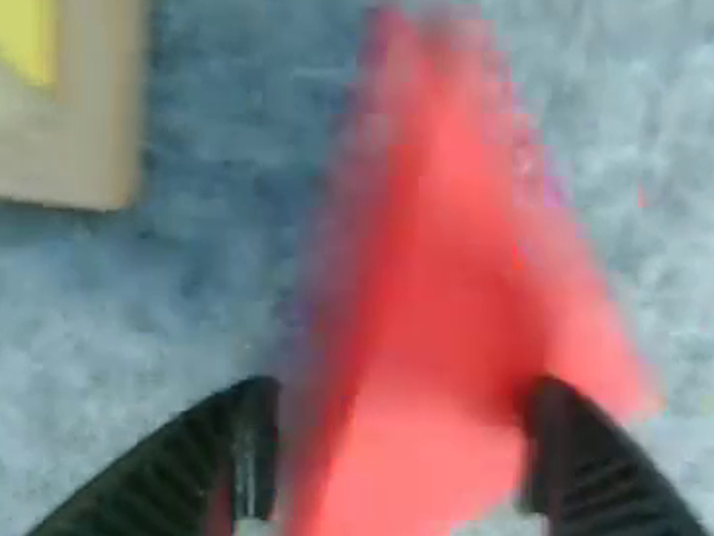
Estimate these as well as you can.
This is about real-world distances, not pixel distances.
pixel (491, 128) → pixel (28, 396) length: 8 cm
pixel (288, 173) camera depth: 12 cm
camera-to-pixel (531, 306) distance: 13 cm
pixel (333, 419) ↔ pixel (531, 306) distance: 3 cm
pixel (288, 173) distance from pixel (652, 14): 5 cm
